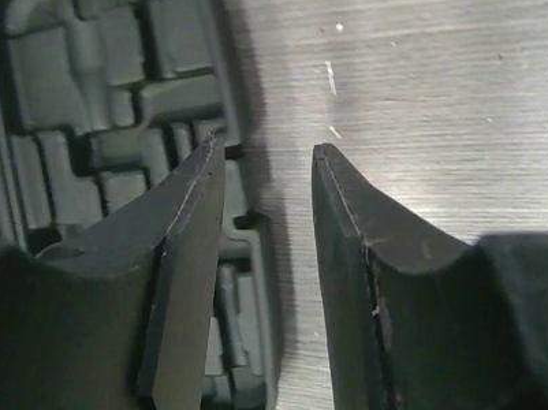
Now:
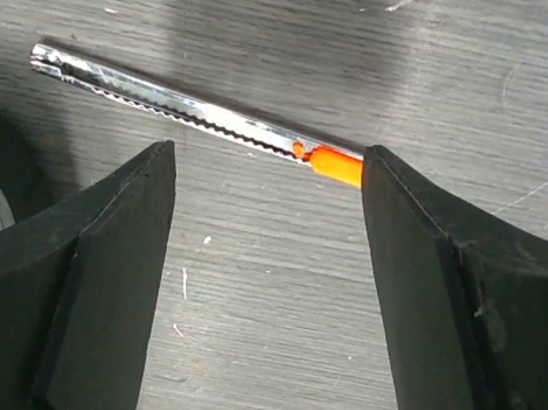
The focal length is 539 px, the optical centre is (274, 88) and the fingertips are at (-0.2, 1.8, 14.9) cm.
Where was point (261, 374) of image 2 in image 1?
[417, 164]
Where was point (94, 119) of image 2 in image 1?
out of view
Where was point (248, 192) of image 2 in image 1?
out of view
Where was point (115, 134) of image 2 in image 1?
out of view
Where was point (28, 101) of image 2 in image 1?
out of view
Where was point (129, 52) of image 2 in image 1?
out of view
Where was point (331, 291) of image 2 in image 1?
[449, 48]
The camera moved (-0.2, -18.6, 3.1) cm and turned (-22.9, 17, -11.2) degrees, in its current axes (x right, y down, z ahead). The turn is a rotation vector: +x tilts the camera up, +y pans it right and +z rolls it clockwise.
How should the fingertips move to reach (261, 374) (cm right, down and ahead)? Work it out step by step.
Same point in image 1: (417, 164)
Lens distortion: small
With the camera's turn undone = (417, 164) rotated by (22.9, -17, 11.2) degrees = (258, -44)
Disparity in y = -44 − 374 = -418 px
Pixels from centre = -44 − 88 = -132 px
Depth = (focal length × move down − pixels from centre × move ahead) / disparity = (539 × (-18.6) − (-132) × 3.1) / (-418) = (-10025.4 − (-409.2)) / (-418) = -9616.2 / (-418) = 23.0 cm
Right of the camera ≈ -0.6 cm
Down from the camera ≈ 12.4 cm
Offset = (right, down, depth) − fingertips = (-0.6, 12.4, 23.0) − (-0.2, 1.8, 14.9) = (-0.4, 10.6, 8.1) cm
Would the fingertips close on that exact spot? no
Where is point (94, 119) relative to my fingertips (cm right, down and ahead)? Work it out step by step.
Same point in image 1: out of view, so can't triangulate
Depth by eye ≈ 18.1 cm
Right of the camera = (x − centre x) × depth / focal length = (94 − 274) × 18.1 / 539 = -6.0 cm
Down from the camera = (y − centre y) × depth / focal length = (119 − 88) × 18.1 / 539 = 1.0 cm
Offset = (right, down, depth) − fingertips = (-6.0, 1.0, 18.1) − (-0.2, 1.8, 14.9) = (-5.8, -0.8, 3.2) cm
Would the fingertips close on that exact spot? no
